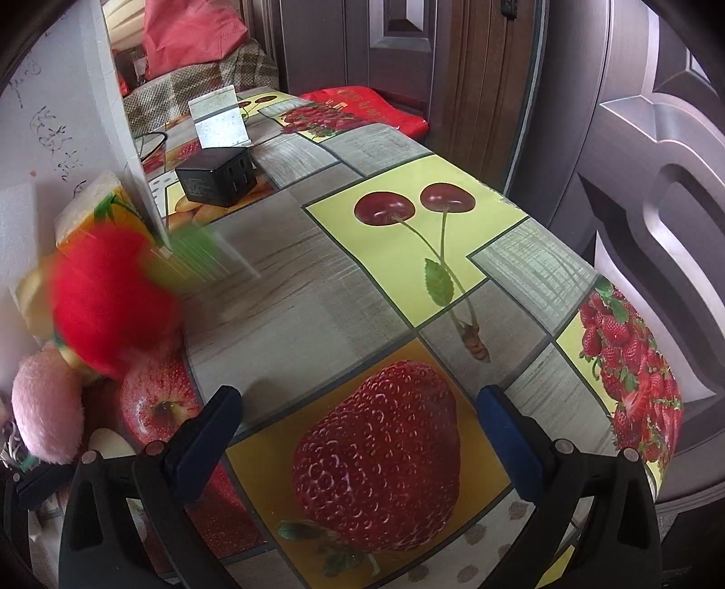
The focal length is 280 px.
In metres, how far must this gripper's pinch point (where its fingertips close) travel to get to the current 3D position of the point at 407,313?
0.040

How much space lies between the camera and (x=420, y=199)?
18.0 cm

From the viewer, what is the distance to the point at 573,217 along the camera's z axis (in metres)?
0.319

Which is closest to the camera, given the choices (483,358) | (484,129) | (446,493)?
(446,493)

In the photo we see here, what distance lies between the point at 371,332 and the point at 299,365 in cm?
3.6

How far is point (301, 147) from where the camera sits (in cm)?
23.8

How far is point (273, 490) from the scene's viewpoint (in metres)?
0.090

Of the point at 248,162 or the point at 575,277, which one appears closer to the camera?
the point at 575,277

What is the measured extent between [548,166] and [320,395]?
43.5 cm

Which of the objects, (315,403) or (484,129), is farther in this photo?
(484,129)

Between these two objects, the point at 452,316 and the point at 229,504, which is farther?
the point at 452,316

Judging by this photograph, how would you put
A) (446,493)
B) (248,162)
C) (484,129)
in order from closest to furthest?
(446,493) < (248,162) < (484,129)

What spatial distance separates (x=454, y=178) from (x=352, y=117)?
0.165 meters

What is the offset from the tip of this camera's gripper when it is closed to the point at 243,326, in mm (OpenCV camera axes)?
(-59, -27, 2)

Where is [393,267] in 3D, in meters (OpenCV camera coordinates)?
(0.019, -0.021, 0.148)

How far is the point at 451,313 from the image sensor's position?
0.131 m

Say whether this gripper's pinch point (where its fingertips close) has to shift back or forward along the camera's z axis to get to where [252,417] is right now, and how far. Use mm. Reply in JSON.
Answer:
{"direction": "back", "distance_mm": 23}

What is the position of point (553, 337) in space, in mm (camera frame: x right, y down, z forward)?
(99, 15, 118)

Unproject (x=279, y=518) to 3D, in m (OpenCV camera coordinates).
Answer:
(-0.031, 0.082, 0.083)

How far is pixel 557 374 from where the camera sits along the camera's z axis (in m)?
0.107

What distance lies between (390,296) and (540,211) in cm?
39.1

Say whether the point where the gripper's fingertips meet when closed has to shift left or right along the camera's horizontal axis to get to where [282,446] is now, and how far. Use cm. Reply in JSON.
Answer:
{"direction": "left", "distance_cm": 3.2}

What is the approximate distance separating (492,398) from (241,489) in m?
0.105

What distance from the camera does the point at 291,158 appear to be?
227mm

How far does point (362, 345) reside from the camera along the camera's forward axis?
0.124 m

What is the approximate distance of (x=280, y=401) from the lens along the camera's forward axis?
0.363ft

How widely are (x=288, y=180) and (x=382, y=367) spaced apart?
0.172m
